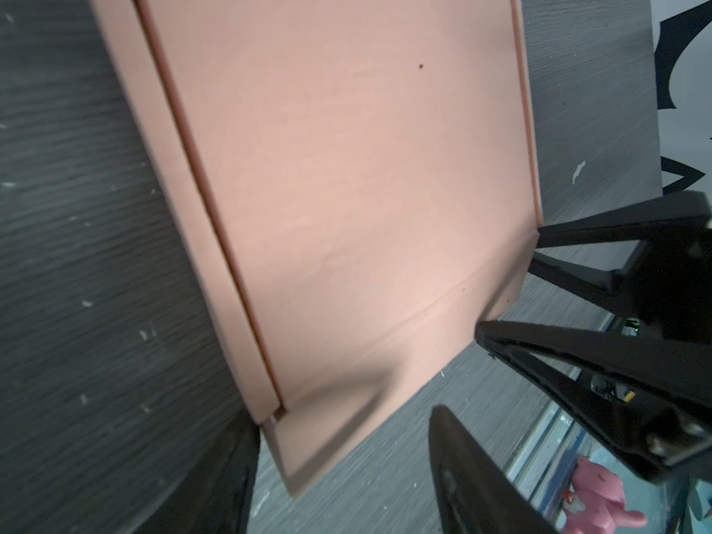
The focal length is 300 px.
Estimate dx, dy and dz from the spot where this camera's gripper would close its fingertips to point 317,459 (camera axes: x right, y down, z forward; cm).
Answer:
(-0.7, 1.0, 0.1)

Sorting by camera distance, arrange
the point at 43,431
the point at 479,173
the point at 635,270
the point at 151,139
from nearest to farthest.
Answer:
the point at 151,139
the point at 43,431
the point at 479,173
the point at 635,270

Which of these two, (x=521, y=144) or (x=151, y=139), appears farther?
(x=521, y=144)

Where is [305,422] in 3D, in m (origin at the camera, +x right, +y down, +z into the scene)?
(-0.015, 0.043, 0.089)

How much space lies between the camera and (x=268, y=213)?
2.89 inches

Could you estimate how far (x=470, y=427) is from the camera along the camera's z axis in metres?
0.20

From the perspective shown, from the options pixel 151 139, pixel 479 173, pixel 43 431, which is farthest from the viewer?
pixel 479 173

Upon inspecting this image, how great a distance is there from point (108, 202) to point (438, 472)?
0.399 ft

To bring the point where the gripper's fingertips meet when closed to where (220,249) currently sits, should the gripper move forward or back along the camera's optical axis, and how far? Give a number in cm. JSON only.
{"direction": "back", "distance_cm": 2.8}

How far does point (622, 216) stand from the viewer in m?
0.14

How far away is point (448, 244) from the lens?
0.12m

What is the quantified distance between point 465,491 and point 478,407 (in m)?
0.15

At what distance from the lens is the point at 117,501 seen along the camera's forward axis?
0.09 metres

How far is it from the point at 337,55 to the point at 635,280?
0.569ft

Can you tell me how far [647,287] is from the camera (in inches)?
6.16

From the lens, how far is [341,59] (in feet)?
0.27

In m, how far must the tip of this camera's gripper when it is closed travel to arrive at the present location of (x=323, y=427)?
0.005

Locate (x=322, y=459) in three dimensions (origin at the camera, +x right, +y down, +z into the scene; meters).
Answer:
(-0.011, 0.058, 0.099)

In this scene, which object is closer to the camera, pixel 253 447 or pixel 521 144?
pixel 253 447

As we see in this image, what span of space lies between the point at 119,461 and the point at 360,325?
84mm

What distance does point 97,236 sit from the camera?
8.3 cm

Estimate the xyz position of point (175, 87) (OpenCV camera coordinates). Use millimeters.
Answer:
(-38, -35, 59)

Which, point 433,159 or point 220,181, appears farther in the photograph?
point 433,159

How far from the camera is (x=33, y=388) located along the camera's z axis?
0.254ft

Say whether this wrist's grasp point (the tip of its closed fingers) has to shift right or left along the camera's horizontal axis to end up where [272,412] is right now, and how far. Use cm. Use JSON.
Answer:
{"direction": "left", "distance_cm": 1.7}

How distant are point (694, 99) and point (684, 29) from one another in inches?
3.56

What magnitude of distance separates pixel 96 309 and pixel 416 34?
0.13m
